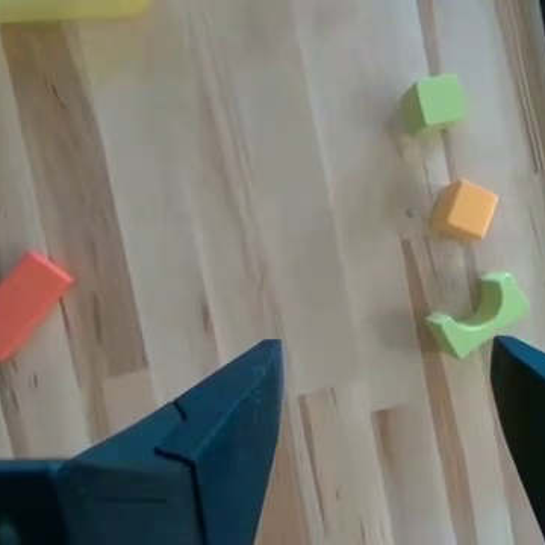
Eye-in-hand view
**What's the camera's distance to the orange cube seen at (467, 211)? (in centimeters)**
~32.0 centimeters.

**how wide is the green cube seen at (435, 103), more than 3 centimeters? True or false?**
True.

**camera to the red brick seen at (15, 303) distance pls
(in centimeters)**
~28.2 centimeters.

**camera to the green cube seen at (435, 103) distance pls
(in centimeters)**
~31.5 centimeters.

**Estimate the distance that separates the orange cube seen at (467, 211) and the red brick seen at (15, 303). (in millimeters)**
~279 millimeters.

